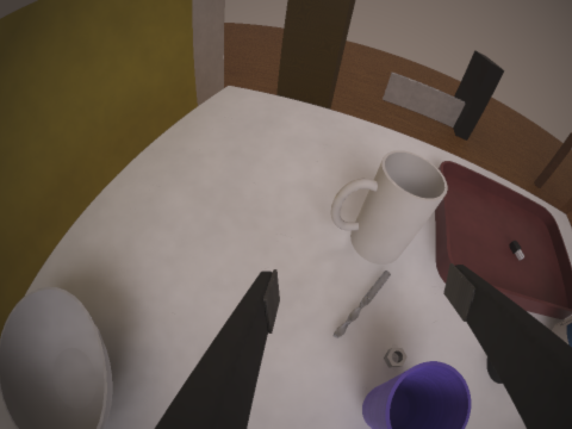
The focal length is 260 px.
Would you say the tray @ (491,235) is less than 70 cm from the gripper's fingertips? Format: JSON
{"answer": true}
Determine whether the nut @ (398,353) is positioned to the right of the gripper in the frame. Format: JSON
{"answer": true}
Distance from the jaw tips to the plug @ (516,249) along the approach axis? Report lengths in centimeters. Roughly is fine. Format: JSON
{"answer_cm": 23}
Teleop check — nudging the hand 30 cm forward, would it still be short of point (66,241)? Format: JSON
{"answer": false}
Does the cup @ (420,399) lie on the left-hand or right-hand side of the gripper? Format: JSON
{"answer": "right"}
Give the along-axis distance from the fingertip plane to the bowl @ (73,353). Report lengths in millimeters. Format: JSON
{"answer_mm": 21}
